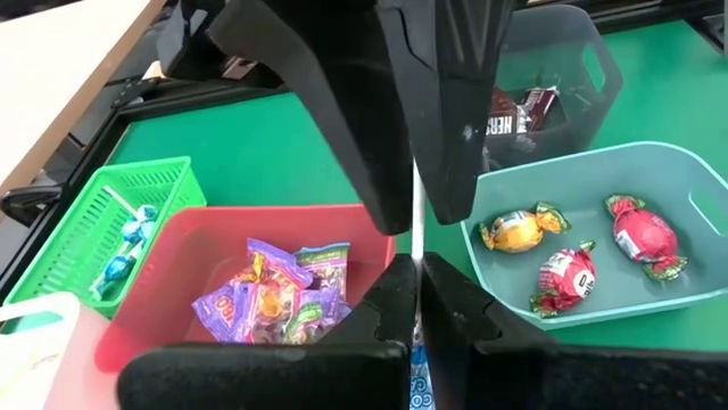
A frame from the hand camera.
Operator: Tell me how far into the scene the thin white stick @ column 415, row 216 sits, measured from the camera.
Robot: That's 106mm.
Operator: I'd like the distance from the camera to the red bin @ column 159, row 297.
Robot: Somewhere near 278mm.
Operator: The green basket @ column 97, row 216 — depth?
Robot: Looks like 363mm.
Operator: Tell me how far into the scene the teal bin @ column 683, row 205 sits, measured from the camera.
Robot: I'd say 243mm.
